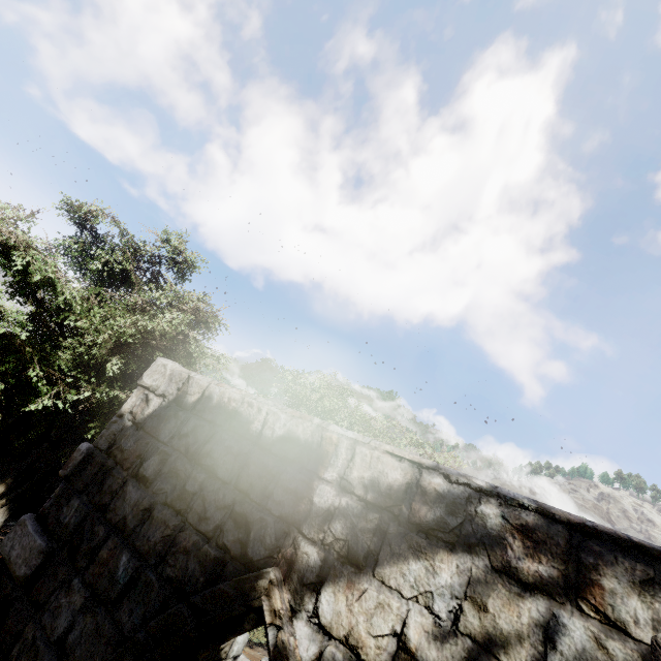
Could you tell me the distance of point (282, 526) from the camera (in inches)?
105

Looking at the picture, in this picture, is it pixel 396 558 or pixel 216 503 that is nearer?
pixel 396 558

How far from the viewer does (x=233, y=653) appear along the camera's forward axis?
6406 millimetres

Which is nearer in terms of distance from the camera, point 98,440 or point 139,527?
point 139,527

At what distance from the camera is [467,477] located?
247cm

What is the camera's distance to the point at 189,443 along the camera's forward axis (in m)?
3.50

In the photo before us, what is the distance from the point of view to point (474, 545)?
7.16 feet

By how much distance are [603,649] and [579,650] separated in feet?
0.37

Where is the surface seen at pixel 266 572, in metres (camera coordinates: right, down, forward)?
(-0.47, 1.78, 2.43)

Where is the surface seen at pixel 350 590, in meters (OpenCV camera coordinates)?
(0.14, 1.79, 2.27)

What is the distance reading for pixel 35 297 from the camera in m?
7.73

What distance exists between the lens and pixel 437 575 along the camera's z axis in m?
2.16

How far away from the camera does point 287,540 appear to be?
260cm

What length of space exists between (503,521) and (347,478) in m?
1.14

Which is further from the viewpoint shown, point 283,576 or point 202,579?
point 202,579

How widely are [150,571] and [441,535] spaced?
246 cm

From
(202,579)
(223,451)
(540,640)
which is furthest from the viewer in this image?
(223,451)

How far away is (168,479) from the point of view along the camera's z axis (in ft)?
10.9

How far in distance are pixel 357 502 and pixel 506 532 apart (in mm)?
1031

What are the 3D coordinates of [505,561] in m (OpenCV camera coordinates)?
(1.10, 1.46, 2.09)

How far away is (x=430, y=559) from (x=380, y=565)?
34 cm

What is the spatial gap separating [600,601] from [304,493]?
197 cm

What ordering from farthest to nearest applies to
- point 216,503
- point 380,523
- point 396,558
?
point 216,503 → point 380,523 → point 396,558
